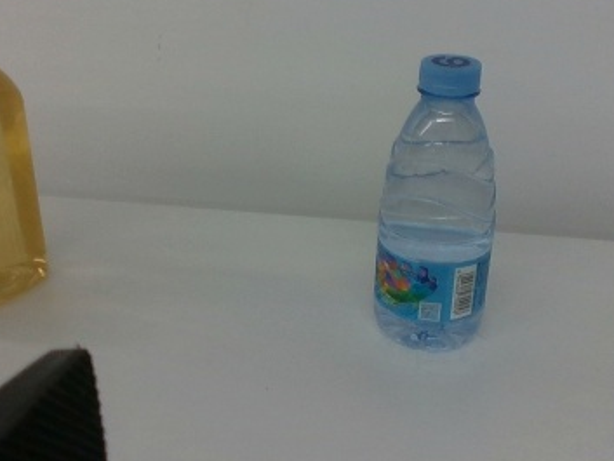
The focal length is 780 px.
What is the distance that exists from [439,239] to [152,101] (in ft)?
1.059

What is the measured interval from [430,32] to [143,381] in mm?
347

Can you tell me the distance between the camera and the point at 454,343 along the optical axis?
0.468 meters

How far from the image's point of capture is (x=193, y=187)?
0.693 meters

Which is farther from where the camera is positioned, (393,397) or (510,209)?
(510,209)

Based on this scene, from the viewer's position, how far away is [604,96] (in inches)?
24.11

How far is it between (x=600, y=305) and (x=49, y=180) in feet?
1.545

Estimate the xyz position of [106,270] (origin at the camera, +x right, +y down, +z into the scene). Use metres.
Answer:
(-0.136, 0.027, 0.538)

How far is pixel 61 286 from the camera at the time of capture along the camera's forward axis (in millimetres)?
520

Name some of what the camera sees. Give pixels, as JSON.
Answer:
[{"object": "water bottle", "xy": [439, 204]}]

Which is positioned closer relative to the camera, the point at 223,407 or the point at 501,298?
the point at 223,407

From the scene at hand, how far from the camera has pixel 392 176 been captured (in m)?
0.447

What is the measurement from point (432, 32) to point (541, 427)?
32.2 centimetres

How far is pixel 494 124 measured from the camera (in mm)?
635

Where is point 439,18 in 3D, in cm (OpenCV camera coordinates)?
(10.2, -16.4, 60.0)

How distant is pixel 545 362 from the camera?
1.529ft

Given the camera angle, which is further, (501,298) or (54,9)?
(54,9)

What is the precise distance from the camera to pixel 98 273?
0.535 meters
